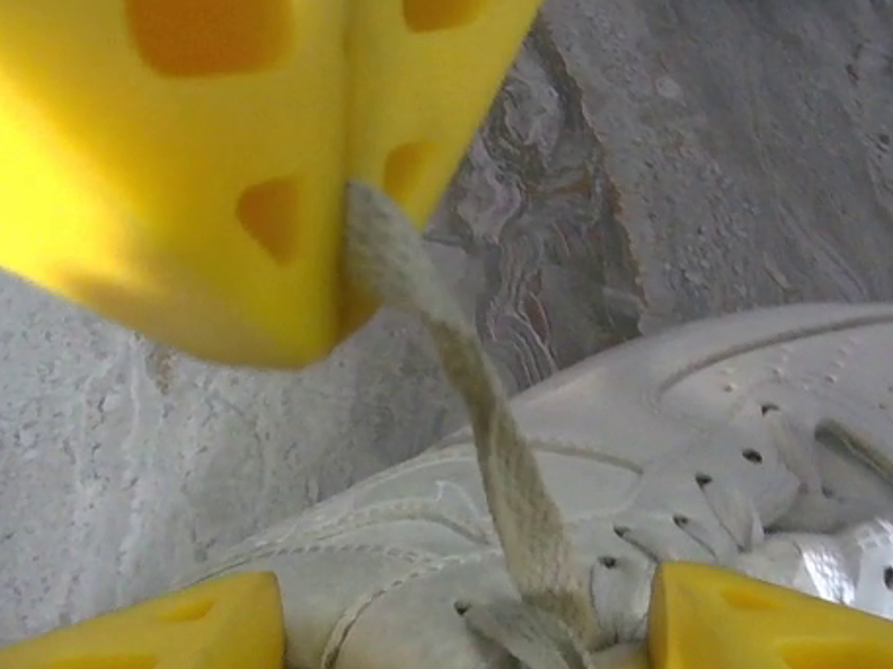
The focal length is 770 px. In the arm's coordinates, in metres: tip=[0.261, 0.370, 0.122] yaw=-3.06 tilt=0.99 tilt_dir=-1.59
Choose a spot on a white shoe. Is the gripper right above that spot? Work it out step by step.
White shoe: pixel (845, 452)
Where the gripper would land: (468, 605)
Gap right in the image ≈ 0.079 m
Gap up in the image ≈ 0.035 m
Image right, in the arm's axes = (cos(yaw), sin(yaw)) = (cos(-3.06), sin(-3.06)) = (-0.997, -0.082)
Image up, in the arm's axes = (-sin(yaw), cos(yaw)) = (0.082, -0.997)
Move = gap right × image right + gap up × image up = 0.079 × (-0.997, -0.082) + 0.035 × (0.082, -0.997) = (-0.076, -0.041) m
New position = tip + move = (0.261, 0.370) + (-0.076, -0.041) = (0.185, 0.329) m
Distance to move = √((-0.076)² + (-0.041)²) = 0.086 m
Lined up (within 0.02 m)? 0.086 ≥ 0.02, so no
